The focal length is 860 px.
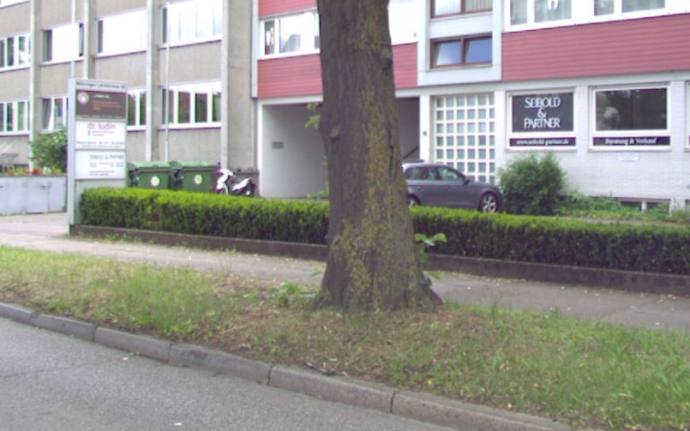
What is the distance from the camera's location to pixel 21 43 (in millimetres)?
43295

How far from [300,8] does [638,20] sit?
12.7m

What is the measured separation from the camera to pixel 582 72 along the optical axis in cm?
2284

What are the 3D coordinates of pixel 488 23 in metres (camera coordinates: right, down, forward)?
(4.28, -5.55, 25.02)

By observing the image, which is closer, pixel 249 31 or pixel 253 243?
pixel 253 243

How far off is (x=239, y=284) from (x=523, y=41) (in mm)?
16093

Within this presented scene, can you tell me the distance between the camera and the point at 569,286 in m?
10.2

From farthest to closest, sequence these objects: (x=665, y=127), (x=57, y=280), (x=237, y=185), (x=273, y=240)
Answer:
1. (x=237, y=185)
2. (x=665, y=127)
3. (x=273, y=240)
4. (x=57, y=280)

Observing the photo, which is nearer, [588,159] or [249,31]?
[588,159]

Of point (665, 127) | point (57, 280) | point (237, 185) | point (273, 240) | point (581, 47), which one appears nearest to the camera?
point (57, 280)

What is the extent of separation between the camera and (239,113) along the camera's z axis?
3174 centimetres

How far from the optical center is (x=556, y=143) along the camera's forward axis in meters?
23.7

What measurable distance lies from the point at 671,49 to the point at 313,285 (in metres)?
14.3

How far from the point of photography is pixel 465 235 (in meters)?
11.5

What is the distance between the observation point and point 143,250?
52.9 ft

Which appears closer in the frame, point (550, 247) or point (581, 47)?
point (550, 247)

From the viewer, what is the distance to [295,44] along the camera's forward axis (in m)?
31.1

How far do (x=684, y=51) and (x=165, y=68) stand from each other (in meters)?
20.9

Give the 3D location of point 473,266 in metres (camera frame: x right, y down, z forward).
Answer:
(1.68, 0.63, 11.16)

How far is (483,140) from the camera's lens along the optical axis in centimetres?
2553

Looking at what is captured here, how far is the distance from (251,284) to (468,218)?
323 cm

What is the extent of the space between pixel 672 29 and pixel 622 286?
1351 centimetres

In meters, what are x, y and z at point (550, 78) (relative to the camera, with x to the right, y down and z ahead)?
(5.78, -3.72, 23.54)
